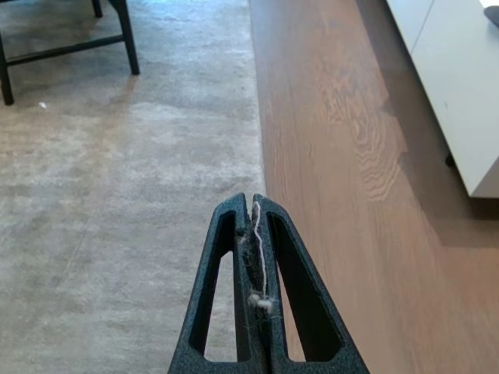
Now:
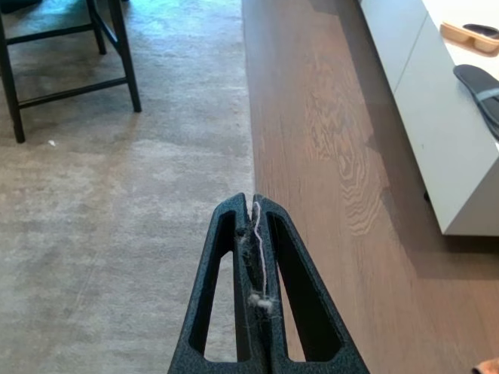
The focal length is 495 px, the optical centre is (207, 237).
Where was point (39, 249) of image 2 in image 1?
[26, 214]
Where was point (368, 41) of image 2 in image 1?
[381, 6]
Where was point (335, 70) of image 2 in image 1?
[346, 34]
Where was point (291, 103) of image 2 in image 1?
[300, 67]
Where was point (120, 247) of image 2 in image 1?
[115, 212]
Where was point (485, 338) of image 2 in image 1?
out of view
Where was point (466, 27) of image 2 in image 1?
out of view
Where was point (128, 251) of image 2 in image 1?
[124, 216]
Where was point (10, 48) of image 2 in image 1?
out of view
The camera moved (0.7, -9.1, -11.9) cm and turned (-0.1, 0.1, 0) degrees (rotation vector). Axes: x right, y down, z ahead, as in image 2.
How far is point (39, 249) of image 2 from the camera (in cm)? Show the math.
Same point in image 1: (26, 214)
Lens distortion: small
Corrected for the turn = (26, 214) rotated by (0.1, -0.1, 0) degrees = (25, 213)
Parallax in y = 213 - 249 = -36 px
Pixels from centre = 213 - 237 = -24 px
Depth = (focal length * move down - pixels from centre * move ahead) / parallax = (495 * (-9.1) - (-24) * (-11.9)) / (-36) = (-4504.5 - 285.6) / (-36) = -4790.1 / (-36) = 133.1 cm
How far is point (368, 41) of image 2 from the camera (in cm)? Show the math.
Same point in image 1: (381, 6)
Lens distortion: small
Corrected for the turn = (381, 6) rotated by (0.1, -0.1, 0) degrees = (380, 5)
Parallax in y = 5 - 41 = -36 px
Pixels from centre = 5 - 237 = -232 px
Depth = (focal length * move down - pixels from centre * move ahead) / parallax = (495 * (-9.1) - (-232) * (-11.9)) / (-36) = (-4504.5 - 2760.8) / (-36) = -7265.3 / (-36) = 201.8 cm
